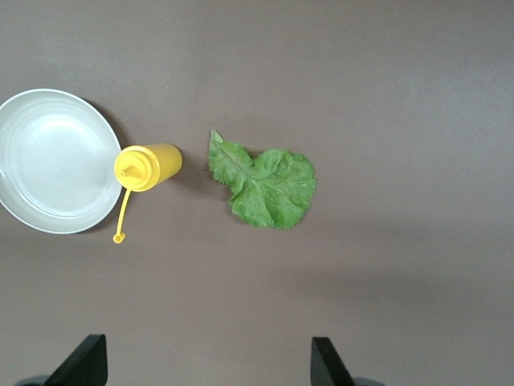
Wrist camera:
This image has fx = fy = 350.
To crop the yellow squeeze bottle at (x=141, y=166) out of this picture while leaving the green lettuce leaf at (x=273, y=185) in, which edge, right or left, should the crop come from? Answer: left
To guard the green lettuce leaf at (x=273, y=185) against a sideways collision with the yellow squeeze bottle at (x=141, y=166), on which side of the green lettuce leaf at (x=273, y=185) should a bumper go, right or left? Answer: left
